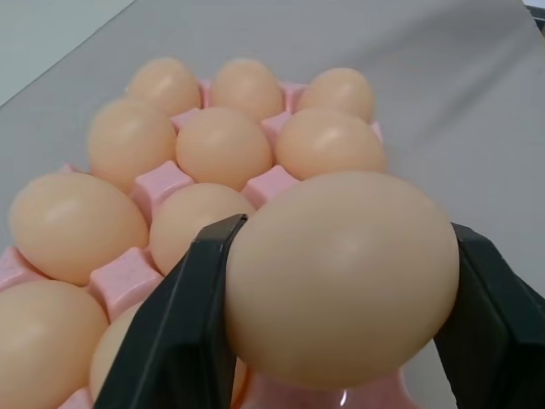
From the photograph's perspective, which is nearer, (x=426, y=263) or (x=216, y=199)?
(x=426, y=263)

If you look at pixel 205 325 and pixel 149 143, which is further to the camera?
pixel 149 143

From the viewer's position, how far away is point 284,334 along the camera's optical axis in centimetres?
6.7

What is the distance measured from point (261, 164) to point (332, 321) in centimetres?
10.2

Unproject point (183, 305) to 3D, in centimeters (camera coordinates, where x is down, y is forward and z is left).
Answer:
(1.6, 6.6, 1.4)

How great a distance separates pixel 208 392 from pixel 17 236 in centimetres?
9.7

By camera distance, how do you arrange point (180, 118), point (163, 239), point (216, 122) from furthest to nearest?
point (180, 118) → point (216, 122) → point (163, 239)

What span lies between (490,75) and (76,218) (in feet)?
0.926

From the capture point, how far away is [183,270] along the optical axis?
0.073 m

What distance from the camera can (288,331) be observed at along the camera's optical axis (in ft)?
0.218

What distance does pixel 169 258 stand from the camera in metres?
0.121

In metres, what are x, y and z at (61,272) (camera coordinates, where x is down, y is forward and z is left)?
(0.021, 0.125, 0.064)

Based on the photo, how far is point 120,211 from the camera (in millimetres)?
140

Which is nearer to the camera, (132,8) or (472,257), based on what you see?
(472,257)

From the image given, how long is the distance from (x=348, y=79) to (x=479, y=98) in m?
0.117

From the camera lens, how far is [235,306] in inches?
2.77

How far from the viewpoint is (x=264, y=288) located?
0.069m

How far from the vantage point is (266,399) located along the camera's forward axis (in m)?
0.099

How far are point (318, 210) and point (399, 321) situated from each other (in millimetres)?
23

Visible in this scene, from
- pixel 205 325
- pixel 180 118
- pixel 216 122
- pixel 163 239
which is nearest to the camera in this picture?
pixel 205 325

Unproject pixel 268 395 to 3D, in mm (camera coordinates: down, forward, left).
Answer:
(48, 101, 1)

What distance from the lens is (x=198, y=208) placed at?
126mm

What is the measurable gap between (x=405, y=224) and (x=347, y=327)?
2.1 centimetres
